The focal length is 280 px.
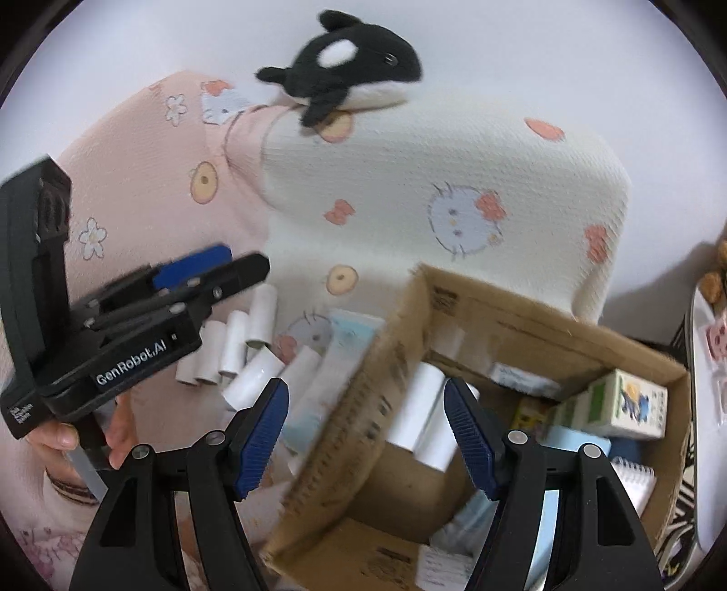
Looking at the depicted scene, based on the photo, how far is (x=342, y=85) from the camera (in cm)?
25.6

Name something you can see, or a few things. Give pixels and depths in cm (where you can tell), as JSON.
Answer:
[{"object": "printed green-and-white carton", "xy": [632, 405]}, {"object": "soft pink blanket", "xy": [150, 191], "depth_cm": 30.9}, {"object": "fuzzy black-and-white orca plush", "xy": [350, 68], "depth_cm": 23.9}, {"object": "smooth white paper roll", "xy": [420, 416], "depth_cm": 28.5}, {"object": "plump ribbed pillow", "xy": [445, 182], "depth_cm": 33.1}, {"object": "cardboard box", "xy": [536, 318]}]

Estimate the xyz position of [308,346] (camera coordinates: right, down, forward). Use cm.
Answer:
(-9.0, 6.1, 42.8)

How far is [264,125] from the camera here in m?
0.33

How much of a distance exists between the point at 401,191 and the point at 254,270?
10.66 inches

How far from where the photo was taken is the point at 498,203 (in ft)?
1.01

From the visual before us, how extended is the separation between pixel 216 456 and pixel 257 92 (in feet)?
1.72

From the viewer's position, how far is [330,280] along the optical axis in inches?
19.62

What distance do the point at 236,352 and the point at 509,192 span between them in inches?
17.71

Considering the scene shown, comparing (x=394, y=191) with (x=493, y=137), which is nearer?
(x=493, y=137)

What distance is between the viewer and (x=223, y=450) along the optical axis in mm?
69

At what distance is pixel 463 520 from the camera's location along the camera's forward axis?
0.22m

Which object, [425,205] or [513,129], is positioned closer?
[513,129]

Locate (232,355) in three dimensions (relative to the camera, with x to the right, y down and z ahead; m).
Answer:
(-0.208, 0.076, 0.397)

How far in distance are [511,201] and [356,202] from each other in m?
0.23

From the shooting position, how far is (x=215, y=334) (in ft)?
1.35

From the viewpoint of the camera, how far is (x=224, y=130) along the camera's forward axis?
34.7 centimetres
